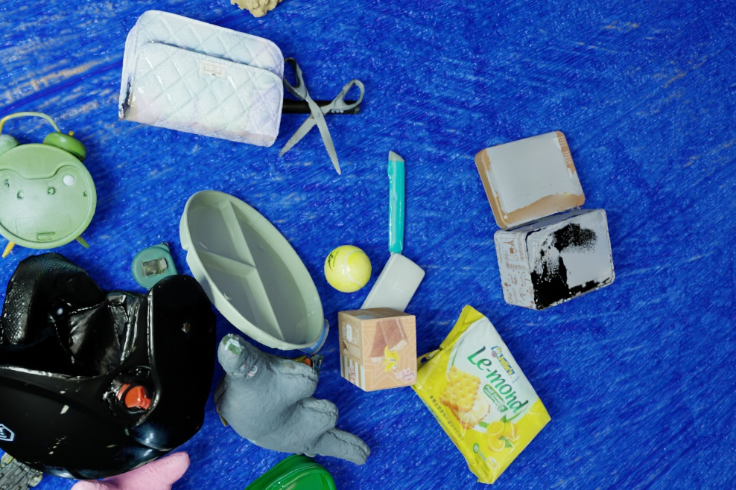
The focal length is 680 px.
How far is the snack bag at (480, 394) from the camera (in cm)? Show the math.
Edges: (465, 306), (491, 483)
Physical span across the view ≈ 27.5 cm
Apparent span = √((491 - 465)² + (483 - 306)²) = 179 px
Depth = focal length × physical span / apparent span = 680 × 27.5 / 179 = 104.5 cm
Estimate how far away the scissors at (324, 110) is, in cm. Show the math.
Edges: (360, 81), (334, 169)
Physical span across the view ≈ 12.5 cm
Apparent span = √((360 - 334)² + (169 - 81)²) = 92 px
Depth = focal length × physical span / apparent span = 680 × 12.5 / 92 = 92.4 cm
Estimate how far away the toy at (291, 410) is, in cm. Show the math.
Edges: (216, 387), (370, 451)
Physical span across the view ≈ 20.8 cm
Apparent span = √((370 - 216)² + (451 - 387)²) = 167 px
Depth = focal length × physical span / apparent span = 680 × 20.8 / 167 = 84.7 cm
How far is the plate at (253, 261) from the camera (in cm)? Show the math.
Edges: (192, 194), (317, 351)
Physical span across the view ≈ 24.2 cm
Apparent span = √((317 - 192)² + (351 - 194)²) = 201 px
Depth = focal length × physical span / apparent span = 680 × 24.2 / 201 = 81.9 cm
